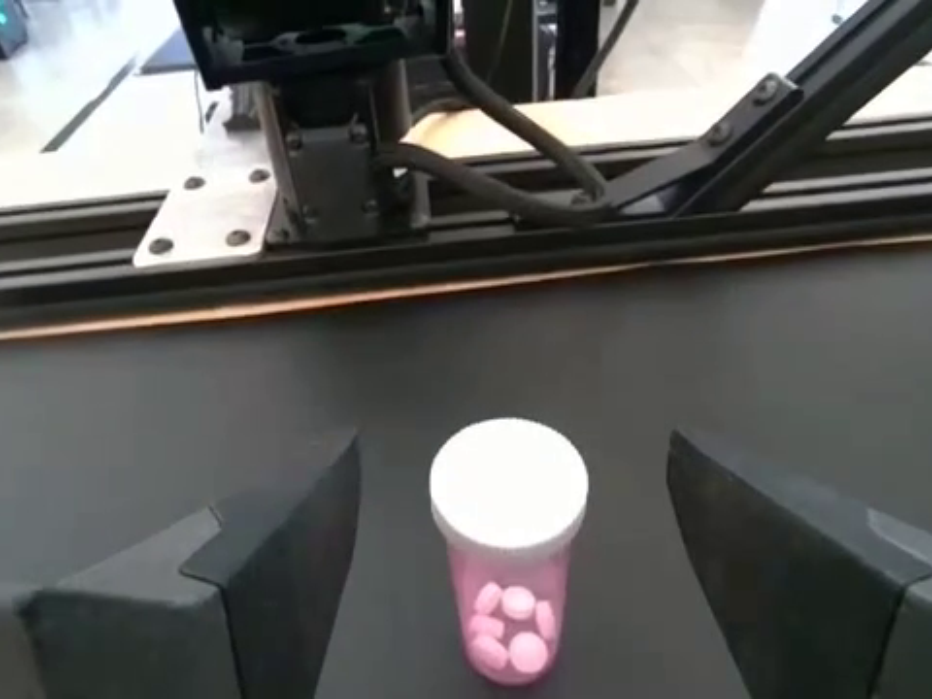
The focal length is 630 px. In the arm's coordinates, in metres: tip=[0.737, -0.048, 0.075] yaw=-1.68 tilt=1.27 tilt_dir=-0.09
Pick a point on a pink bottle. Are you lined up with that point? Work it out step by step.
Pink bottle: pixel (505, 544)
Where the gripper would land if lowered straight down: (509, 465)
Gap right in the image ≈ -0.002 m
Gap up in the image ≈ -0.016 m
Image right, in the arm's axes = (cos(yaw), sin(yaw)) = (cos(-1.68), sin(-1.68)) = (-0.109, -0.994)
Image up, in the arm's axes = (-sin(yaw), cos(yaw)) = (0.994, -0.109)
Move = gap right · image right + gap up · image up = -0.002 · (-0.109, -0.994) + (-0.016) · (0.994, -0.109) = (-0.016, 0.004) m
Goal = tip + move = (0.737, -0.048) + (-0.016, 0.004) = (0.721, -0.044) m
Distance to move = √((-0.016)² + 0.004²) = 0.016 m
Lined up (within 0.02 m)? 0.016 < 0.02, so yes
